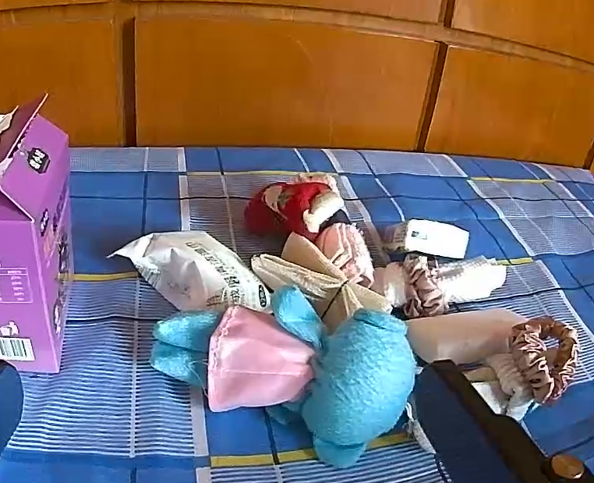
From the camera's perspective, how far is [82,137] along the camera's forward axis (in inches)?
20.40

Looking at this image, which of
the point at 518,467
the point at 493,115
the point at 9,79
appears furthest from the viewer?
the point at 493,115

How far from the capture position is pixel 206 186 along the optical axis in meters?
0.484

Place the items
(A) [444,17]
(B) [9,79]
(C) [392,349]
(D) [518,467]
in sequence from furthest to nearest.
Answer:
(A) [444,17] > (B) [9,79] > (C) [392,349] > (D) [518,467]

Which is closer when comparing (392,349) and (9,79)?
(392,349)

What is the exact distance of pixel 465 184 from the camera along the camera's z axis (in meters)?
0.570

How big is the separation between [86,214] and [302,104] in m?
0.291

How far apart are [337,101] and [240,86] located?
124mm

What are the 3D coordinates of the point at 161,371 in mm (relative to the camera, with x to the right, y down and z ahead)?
(-80, 79, 277)

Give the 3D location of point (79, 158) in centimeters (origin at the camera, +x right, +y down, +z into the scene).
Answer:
(-24.0, -9.2, 48.9)

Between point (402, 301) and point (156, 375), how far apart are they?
19.3 cm

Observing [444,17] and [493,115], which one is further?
[493,115]

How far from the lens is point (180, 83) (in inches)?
20.24

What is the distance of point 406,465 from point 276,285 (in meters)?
0.155

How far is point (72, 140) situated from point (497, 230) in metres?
0.497

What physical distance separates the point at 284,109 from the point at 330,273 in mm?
290

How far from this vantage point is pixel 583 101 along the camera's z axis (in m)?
0.671

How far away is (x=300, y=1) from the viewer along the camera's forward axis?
0.489 metres

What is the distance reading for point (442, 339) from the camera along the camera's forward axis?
1.023 feet

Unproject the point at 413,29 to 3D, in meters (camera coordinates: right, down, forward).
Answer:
(0.152, -0.256, 0.542)

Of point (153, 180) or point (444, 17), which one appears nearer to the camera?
point (153, 180)

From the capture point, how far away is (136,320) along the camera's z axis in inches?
12.63

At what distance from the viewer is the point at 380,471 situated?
0.259 m
